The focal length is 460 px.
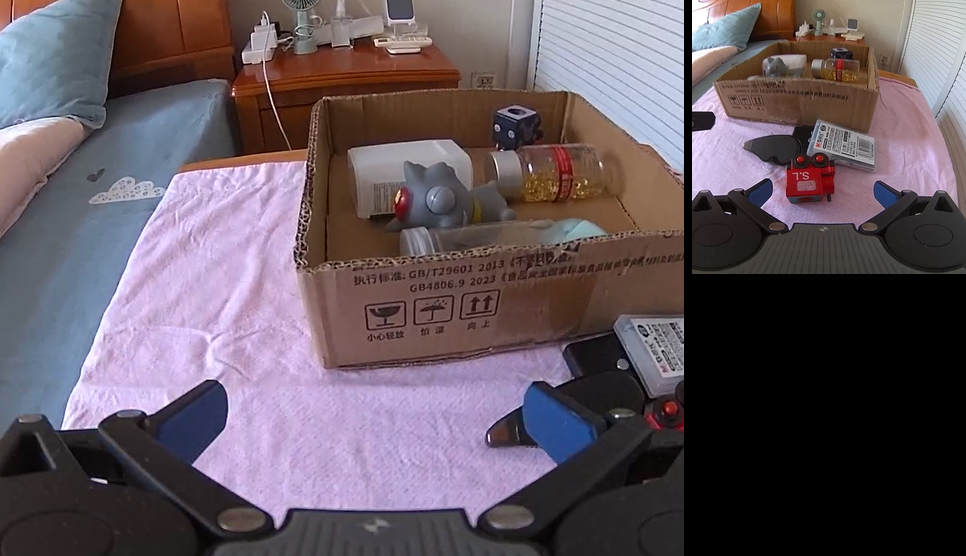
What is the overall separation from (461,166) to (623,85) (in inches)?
29.32

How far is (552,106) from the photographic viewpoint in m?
0.390

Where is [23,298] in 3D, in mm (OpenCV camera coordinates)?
(-389, 25, 453)

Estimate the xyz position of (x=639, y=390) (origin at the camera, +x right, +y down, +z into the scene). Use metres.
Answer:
(0.149, 0.057, 0.188)

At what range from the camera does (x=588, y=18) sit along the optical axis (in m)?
0.816

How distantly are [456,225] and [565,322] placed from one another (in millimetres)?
86

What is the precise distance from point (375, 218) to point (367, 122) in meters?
0.125

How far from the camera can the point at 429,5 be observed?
110.0 centimetres

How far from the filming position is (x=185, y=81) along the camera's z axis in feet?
3.255

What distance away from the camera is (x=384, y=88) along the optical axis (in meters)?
0.876

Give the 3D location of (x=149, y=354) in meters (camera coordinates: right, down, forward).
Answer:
(-0.125, 0.050, 0.275)

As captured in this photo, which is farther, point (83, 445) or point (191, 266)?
point (191, 266)

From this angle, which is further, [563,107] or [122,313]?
[563,107]

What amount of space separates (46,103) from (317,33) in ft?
2.155

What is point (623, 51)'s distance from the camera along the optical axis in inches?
28.07

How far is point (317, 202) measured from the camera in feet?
0.947

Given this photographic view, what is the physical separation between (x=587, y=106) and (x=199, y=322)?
0.375 m

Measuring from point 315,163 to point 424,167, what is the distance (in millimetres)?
73

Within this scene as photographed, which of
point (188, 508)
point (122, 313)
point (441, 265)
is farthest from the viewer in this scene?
point (122, 313)

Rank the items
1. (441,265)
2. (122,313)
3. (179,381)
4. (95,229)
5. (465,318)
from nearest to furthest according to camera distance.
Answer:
(441,265), (465,318), (179,381), (122,313), (95,229)

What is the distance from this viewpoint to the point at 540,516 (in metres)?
0.057

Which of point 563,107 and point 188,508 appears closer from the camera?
point 188,508

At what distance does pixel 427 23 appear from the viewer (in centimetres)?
113.3
